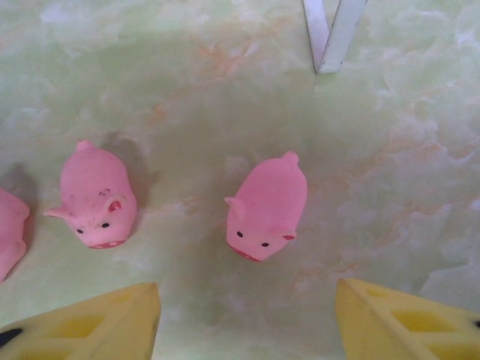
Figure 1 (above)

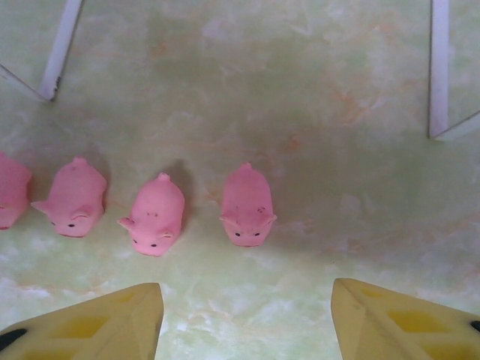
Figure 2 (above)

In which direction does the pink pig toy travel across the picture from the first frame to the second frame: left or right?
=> Left.
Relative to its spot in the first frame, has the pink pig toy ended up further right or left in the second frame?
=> Left.
